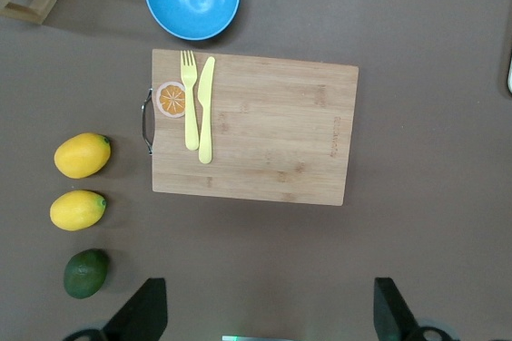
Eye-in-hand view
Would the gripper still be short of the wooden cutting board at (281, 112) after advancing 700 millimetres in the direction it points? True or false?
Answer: False.
